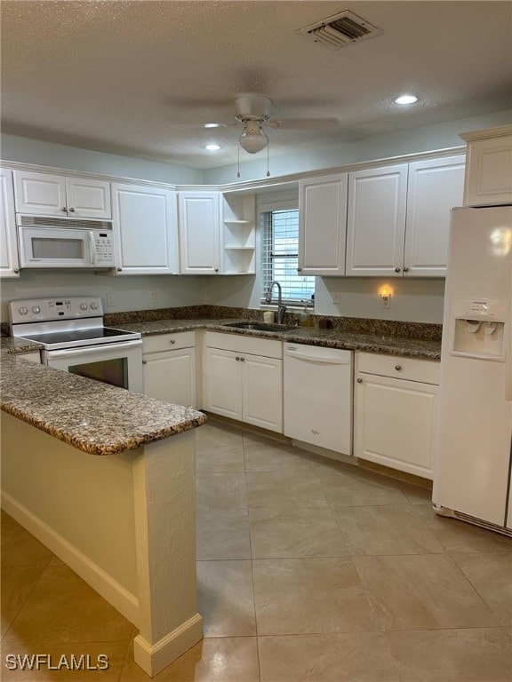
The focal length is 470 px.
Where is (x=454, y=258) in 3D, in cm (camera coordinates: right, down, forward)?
(105, -43, 246)

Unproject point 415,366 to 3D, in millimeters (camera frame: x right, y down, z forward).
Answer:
(989, 157, 2893)

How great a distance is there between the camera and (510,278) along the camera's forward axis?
2.28m

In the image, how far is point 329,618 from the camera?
1.93 meters

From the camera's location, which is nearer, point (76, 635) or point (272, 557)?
point (76, 635)

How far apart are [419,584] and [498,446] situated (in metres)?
0.82

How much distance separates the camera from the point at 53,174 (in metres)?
3.48

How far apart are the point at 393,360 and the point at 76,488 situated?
78.1 inches

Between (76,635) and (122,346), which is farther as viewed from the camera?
(122,346)

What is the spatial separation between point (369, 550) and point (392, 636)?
1.87 ft

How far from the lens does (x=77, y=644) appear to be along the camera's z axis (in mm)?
1781

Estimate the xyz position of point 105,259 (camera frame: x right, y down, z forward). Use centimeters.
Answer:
(-123, -66, 381)

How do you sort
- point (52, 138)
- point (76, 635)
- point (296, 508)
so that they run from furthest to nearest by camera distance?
1. point (52, 138)
2. point (296, 508)
3. point (76, 635)

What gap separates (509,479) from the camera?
242cm

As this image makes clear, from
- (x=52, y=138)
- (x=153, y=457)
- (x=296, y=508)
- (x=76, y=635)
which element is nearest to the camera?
(x=153, y=457)

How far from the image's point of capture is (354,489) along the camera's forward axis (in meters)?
3.04

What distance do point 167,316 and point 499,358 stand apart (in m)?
3.22

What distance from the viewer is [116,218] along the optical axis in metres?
3.90

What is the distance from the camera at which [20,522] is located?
2559mm

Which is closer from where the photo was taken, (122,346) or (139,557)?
(139,557)

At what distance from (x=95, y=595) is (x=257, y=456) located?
5.57 feet

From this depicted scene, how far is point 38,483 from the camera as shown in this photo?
232 cm

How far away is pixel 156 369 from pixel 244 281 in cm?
132
